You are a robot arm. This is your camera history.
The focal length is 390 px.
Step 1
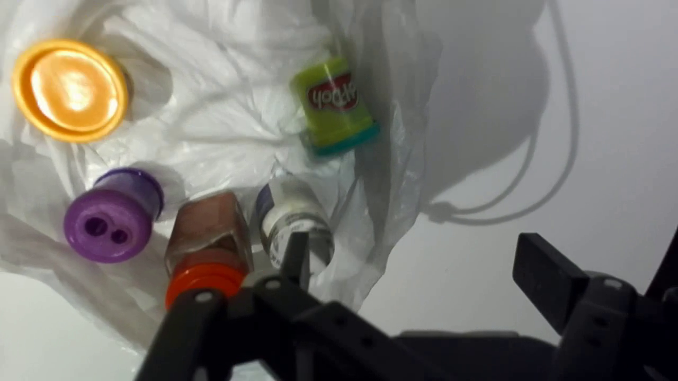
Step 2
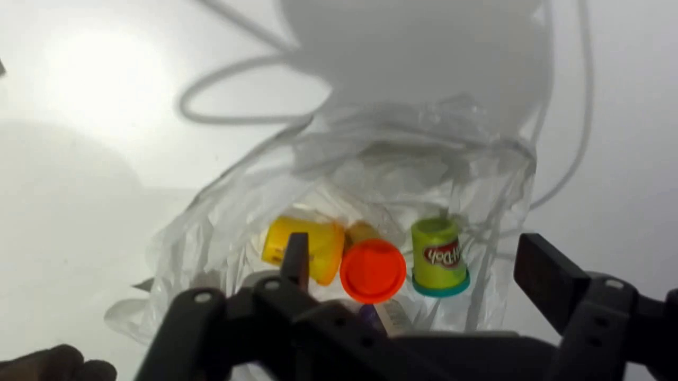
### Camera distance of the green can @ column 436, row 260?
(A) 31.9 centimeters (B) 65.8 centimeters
A

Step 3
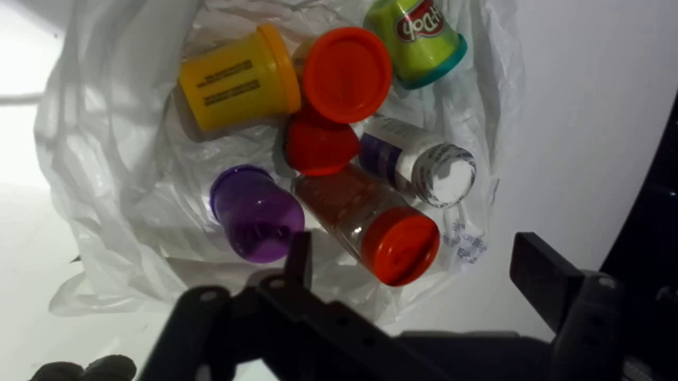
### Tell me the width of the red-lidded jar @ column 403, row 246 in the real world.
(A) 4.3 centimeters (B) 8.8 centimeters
A

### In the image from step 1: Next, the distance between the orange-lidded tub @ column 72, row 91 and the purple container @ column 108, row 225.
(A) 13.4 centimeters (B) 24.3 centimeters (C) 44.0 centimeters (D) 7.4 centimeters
D

